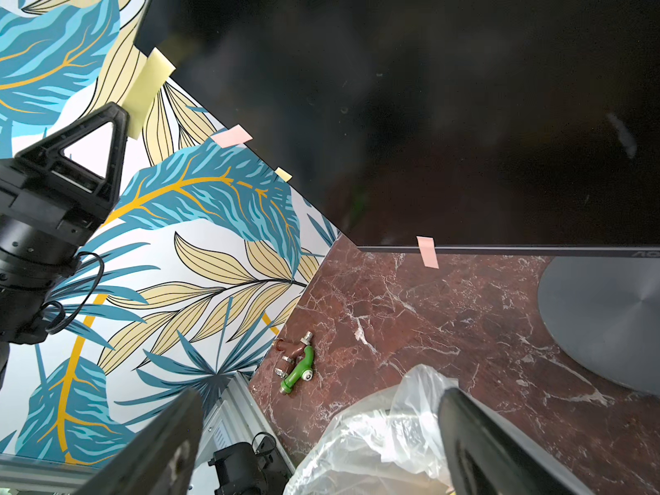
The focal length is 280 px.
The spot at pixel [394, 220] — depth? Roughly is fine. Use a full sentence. The distance between the lens and the spot at pixel [394, 220] is 13 inches.
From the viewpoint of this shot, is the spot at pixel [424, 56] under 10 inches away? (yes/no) Yes
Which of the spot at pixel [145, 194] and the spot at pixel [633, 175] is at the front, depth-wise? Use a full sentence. Of the spot at pixel [145, 194] and the spot at pixel [633, 175], the shallower in depth is the spot at pixel [633, 175].
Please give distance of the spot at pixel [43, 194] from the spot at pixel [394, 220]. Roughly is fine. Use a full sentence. Going straight from the spot at pixel [43, 194] to the spot at pixel [394, 220] covers 13 inches.
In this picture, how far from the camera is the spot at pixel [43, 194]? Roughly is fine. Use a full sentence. By my estimate, the spot at pixel [43, 194] is 8 inches from the camera.
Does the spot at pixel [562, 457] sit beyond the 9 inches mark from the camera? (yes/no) Yes
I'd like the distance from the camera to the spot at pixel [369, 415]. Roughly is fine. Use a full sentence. The z-distance from the camera to the spot at pixel [369, 415] is 8 inches.
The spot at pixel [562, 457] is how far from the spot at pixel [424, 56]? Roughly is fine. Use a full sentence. Measured point to point, the spot at pixel [424, 56] and the spot at pixel [562, 457] are 17 inches apart.
